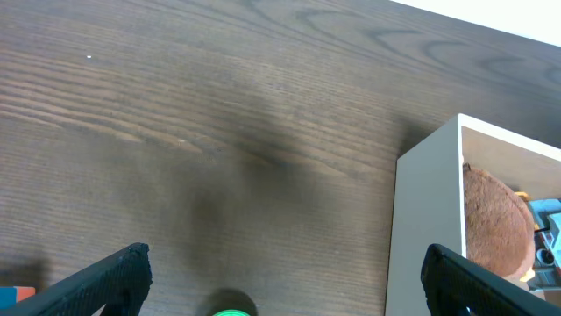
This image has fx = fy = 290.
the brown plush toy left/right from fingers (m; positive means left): -0.187
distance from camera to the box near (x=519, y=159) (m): 0.282
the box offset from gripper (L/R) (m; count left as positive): -0.237
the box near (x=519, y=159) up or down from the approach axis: down
